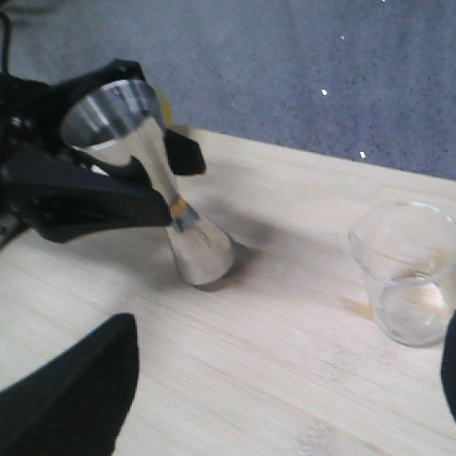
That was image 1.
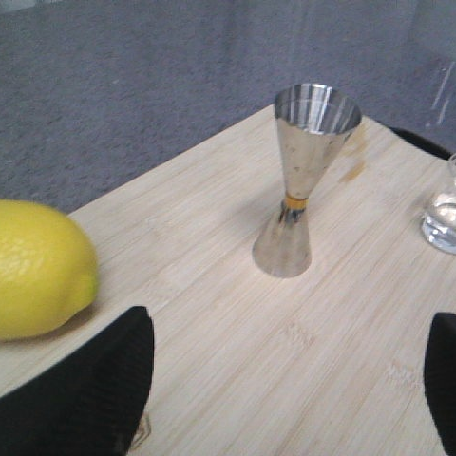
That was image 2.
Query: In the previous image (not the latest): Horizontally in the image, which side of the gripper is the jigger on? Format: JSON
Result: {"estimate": "left"}
